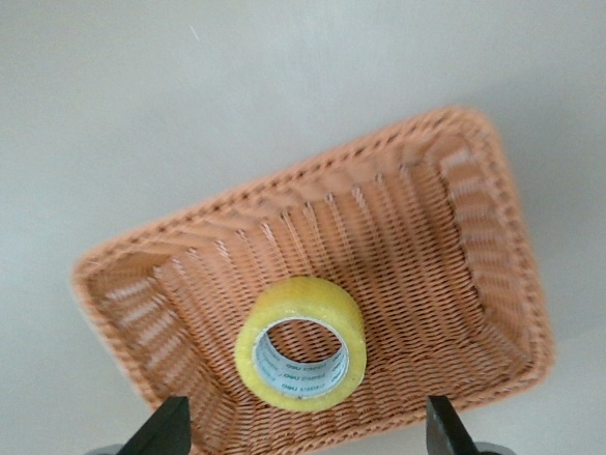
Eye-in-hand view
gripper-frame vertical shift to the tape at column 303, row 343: 4.6 centimetres down
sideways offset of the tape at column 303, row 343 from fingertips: 2.1 centimetres left
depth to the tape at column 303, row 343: 39.2 centimetres
